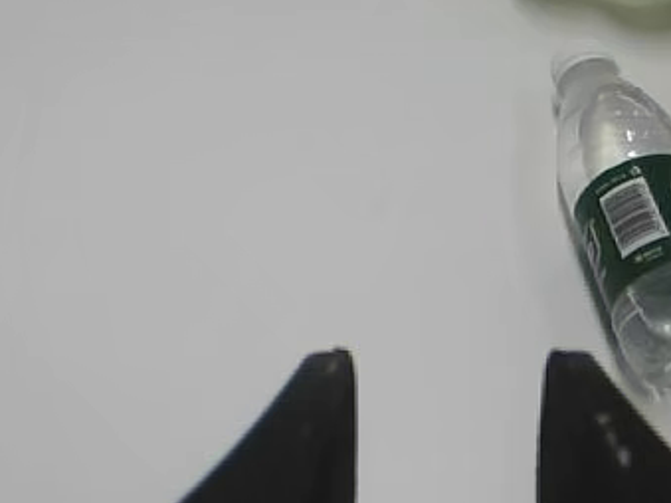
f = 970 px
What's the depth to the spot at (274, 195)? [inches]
About 17.9 in.
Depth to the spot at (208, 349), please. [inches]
About 15.9 in.
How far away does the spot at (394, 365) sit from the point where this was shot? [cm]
About 39.3 cm.
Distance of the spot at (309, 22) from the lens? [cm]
About 53.1 cm.
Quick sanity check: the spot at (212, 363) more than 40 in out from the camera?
No.
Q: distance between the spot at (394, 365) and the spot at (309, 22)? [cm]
About 22.3 cm.
